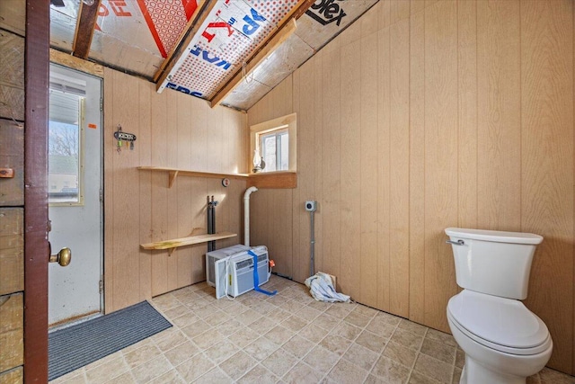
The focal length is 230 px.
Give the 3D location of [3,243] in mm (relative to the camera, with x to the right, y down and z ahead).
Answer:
(-658, 118, 530)

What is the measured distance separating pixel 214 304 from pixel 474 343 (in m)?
2.11

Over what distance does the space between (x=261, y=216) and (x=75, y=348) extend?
214cm

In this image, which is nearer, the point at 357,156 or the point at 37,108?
the point at 37,108

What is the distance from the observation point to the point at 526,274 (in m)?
1.43

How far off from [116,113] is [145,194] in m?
0.82

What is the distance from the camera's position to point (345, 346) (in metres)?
1.72

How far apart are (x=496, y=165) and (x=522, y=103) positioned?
436 millimetres

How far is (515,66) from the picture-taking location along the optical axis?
5.30 feet

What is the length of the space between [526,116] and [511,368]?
156 centimetres

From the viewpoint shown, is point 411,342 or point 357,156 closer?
point 411,342

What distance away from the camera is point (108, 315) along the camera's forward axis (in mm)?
2141

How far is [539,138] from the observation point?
1552 millimetres

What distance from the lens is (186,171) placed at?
254 centimetres

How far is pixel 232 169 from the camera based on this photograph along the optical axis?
10.7 ft

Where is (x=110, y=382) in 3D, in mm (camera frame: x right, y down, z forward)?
(-1094, 1174, 1413)

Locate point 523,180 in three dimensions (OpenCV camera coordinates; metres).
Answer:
(1.65, -0.08, 1.60)

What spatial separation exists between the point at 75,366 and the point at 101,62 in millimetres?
2452

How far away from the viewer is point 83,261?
80.7 inches

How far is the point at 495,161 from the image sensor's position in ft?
5.55

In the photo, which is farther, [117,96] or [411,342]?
[117,96]

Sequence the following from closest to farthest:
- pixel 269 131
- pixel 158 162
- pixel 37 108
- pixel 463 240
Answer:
pixel 37 108, pixel 463 240, pixel 158 162, pixel 269 131

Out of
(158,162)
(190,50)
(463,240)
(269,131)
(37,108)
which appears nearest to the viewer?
(37,108)
